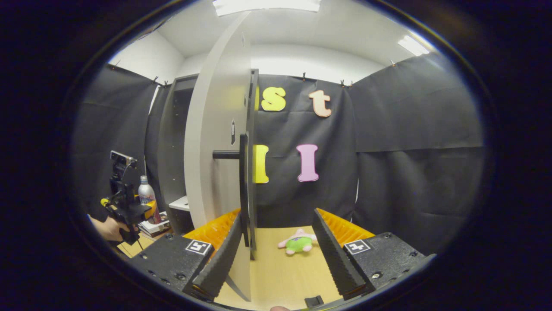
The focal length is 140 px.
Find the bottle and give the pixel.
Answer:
[147, 196]

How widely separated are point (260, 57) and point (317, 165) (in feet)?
3.942

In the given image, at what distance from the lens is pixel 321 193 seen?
100.2 cm

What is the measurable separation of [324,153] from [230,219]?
0.984 meters

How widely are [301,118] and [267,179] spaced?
56.1cm

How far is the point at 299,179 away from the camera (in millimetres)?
967

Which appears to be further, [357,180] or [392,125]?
[357,180]

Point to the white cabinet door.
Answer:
[215,151]

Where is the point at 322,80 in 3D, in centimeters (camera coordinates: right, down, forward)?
(42.1, -82.7, 104.4)

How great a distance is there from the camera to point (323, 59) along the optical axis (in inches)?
41.81

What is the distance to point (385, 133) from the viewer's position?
80.3 cm

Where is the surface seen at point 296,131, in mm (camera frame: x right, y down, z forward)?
(140, -217, 969)

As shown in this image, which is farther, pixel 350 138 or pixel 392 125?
pixel 350 138

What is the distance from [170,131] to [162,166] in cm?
17.9

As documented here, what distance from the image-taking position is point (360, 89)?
3.089 feet

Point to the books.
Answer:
(153, 226)

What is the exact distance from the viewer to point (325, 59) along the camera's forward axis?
106.5 centimetres

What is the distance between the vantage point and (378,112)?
0.832 metres

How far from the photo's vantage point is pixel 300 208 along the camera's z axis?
0.968 metres
